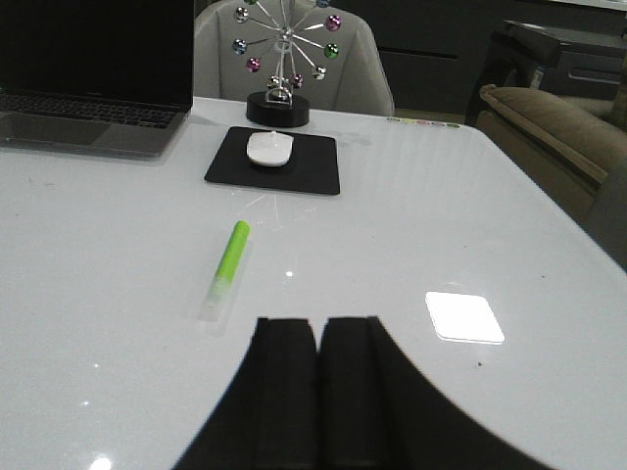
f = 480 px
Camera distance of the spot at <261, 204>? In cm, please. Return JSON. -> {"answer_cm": 54.1}
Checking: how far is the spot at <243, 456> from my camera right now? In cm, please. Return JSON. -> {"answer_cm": 7.1}
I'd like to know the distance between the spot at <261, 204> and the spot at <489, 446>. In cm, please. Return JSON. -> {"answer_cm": 47.9}
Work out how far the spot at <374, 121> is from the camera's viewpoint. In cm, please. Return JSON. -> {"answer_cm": 85.6}
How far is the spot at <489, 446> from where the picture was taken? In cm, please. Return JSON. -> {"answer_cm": 7.2}
